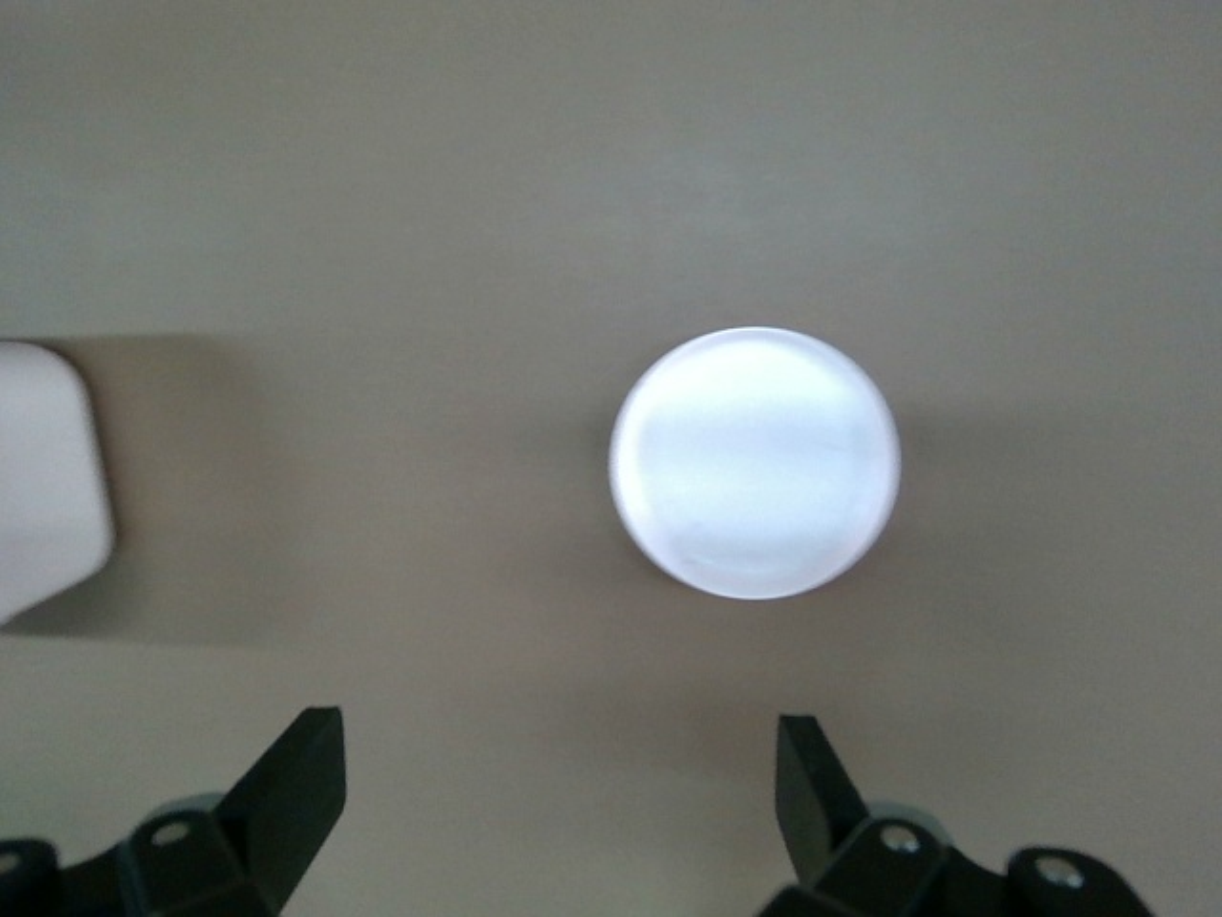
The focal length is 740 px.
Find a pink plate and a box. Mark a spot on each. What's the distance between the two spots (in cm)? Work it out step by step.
Pink plate: at (757, 465), depth ≈ 50.0 cm
Box: at (48, 476), depth ≈ 53.6 cm
Offset across the image ≈ 51.1 cm
Depth offset = 53.6 − 50.0 = 3.6 cm
Distance = √(offset across the image² + depth offset²) = √(51.1² + 3.6²) = 51.2 cm
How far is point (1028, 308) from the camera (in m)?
0.458
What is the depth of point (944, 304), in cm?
46.6
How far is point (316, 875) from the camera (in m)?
0.645
